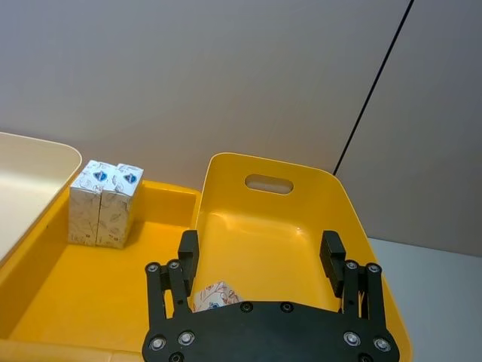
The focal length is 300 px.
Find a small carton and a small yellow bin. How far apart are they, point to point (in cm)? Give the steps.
Small carton: pixel (116, 218), depth ≈ 37.2 cm
Small yellow bin: pixel (260, 237), depth ≈ 48.9 cm
Offset in the image plane ≈ 19.4 cm
Depth offset = 48.9 - 37.2 = 11.7 cm
Total distance = √(offset in the image plane² + depth offset²) = √(19.4² + 11.7²) = 22.7 cm
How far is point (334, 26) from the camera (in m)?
0.352
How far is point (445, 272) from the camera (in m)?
0.514
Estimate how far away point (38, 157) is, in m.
0.455
